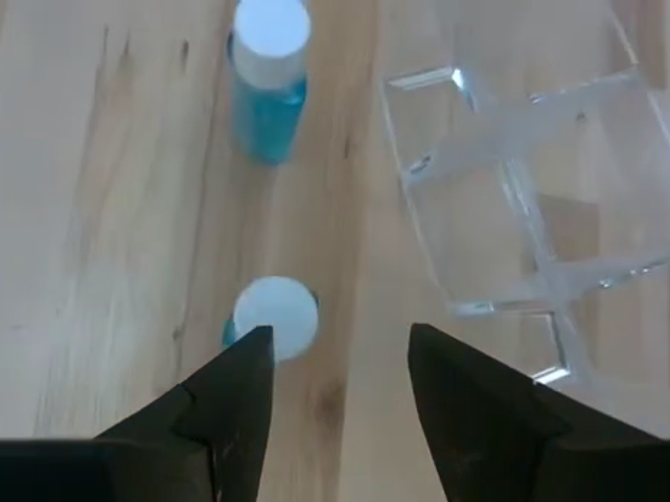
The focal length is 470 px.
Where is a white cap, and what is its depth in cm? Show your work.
Position in the image: (281, 51)
Edges: (233, 44), (306, 44)
Apparent span = 306 - 233 = 73 px
Real span ≈ 2.2 cm
Distance from the camera = focal length · real span / apparent span = 470 · 2.2 / 73 = 14.2 cm
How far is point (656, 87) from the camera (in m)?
0.272
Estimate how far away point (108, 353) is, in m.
0.201
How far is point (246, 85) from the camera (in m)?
0.157
